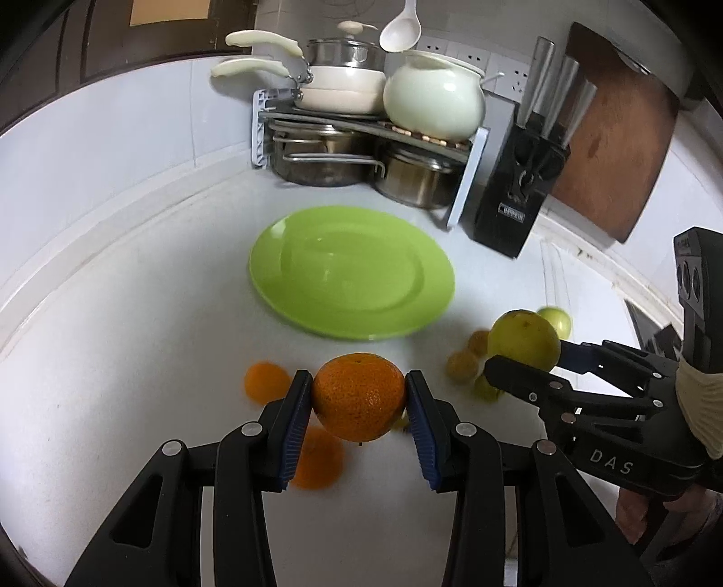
Operator: The orange at (357, 392): how wide?
Robot: Around 3.7 centimetres.
Operator: closer to camera: the black knife block at (515, 192) or the cream pot at (433, 96)?
Robot: The cream pot.
Operator: Give me the depth of the orange at (357, 392).
Robot: Around 10.0 centimetres.
